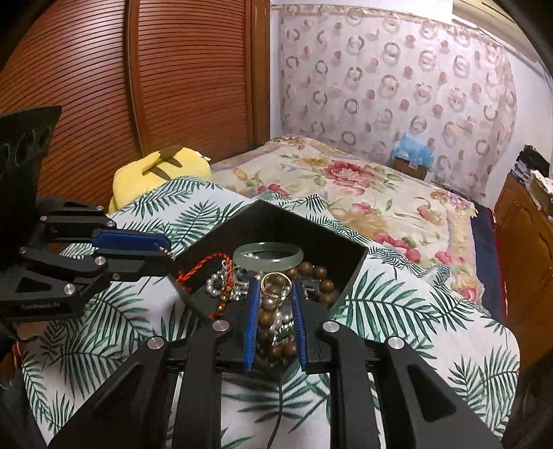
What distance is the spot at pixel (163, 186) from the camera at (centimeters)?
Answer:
Estimated at 38 cm.
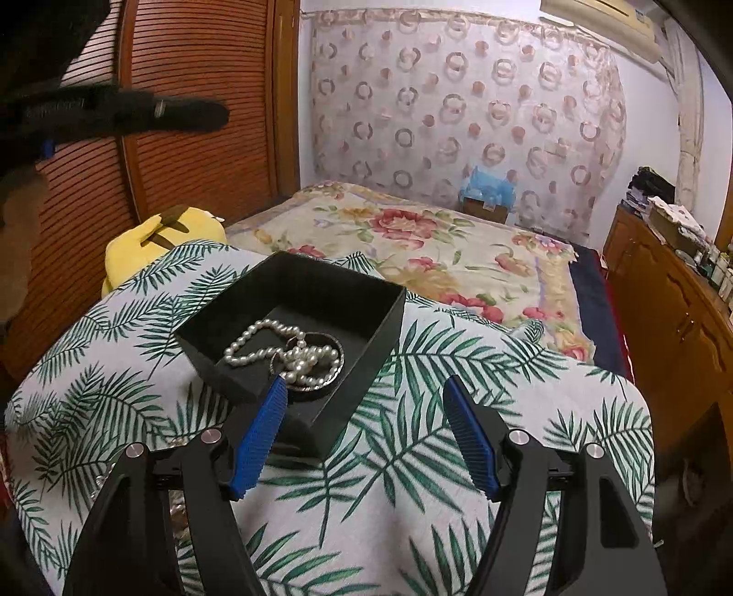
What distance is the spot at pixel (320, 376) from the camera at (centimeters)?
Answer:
Estimated at 21 cm.
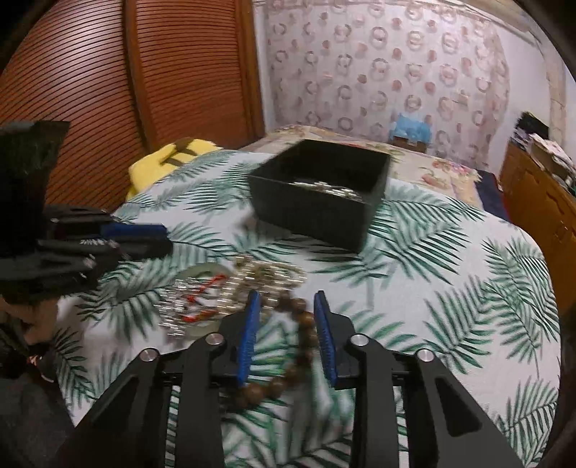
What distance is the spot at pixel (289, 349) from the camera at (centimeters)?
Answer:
Estimated at 14 cm.
